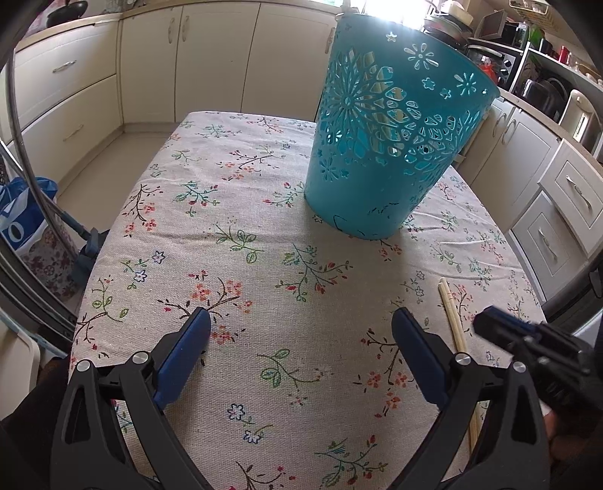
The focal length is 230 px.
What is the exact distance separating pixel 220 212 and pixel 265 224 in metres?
0.04

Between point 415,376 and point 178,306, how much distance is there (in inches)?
5.02

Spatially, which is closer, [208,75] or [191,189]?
[191,189]

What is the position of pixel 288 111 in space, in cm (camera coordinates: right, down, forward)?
(-5.9, -66.1, 101.4)

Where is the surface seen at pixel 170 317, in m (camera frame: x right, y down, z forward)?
(-0.073, 0.041, 0.112)

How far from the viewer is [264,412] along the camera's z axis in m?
0.09

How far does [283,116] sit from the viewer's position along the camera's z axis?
1032 mm

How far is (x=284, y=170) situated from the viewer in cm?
23.0

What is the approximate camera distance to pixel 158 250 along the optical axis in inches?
5.38

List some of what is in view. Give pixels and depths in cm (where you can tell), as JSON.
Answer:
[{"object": "blue-white bag", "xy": [22, 219]}, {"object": "tall teal cut-out basket", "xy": [392, 132], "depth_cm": 11.8}, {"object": "floral-cloth table", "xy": [264, 234], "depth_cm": 16.9}]

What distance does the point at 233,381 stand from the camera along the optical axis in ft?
0.33

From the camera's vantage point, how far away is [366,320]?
14.3cm

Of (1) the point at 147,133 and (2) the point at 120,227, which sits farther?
(1) the point at 147,133

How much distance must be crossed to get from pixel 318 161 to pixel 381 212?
0.06 meters

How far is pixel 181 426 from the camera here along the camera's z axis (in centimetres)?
7.6

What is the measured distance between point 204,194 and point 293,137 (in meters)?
0.17

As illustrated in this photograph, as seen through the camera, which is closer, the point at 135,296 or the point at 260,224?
the point at 135,296

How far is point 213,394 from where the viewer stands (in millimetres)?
92
